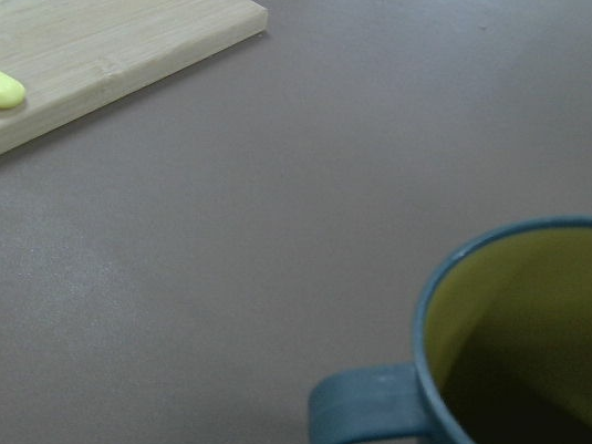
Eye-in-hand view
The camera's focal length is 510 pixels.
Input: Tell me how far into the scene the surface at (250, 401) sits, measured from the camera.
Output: 20 centimetres.
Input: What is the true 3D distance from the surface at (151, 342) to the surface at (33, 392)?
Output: roughly 4 centimetres
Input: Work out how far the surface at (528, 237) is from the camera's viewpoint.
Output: Roughly 13 centimetres from the viewpoint.
